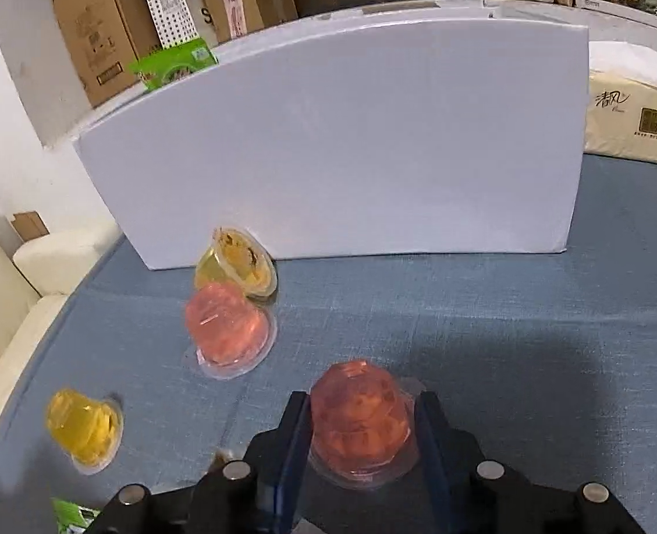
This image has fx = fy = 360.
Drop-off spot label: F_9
1. Who is nearer to the camera, the spot at [471, 466] or the spot at [453, 110]?
the spot at [471, 466]
2. Is the red jelly cup at [358, 420] more remote from the camera than the spot at [406, 339]?
no
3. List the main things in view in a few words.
jelly cups, white box, tissue pack, cardboard boxes, green wrappers, blue tablecloth, gripper
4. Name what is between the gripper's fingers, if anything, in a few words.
a red jelly cup
5. Say how far the spot at [527, 161] is from the red jelly cup at [358, 420].
approximately 0.127 metres
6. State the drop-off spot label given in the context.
F_9
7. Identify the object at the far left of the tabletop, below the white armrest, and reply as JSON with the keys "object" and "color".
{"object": "jelly cup", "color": "yellow"}
8. Tell me how far into the scene the spot at [527, 161] sits, measured from the camera.
approximately 0.135 metres
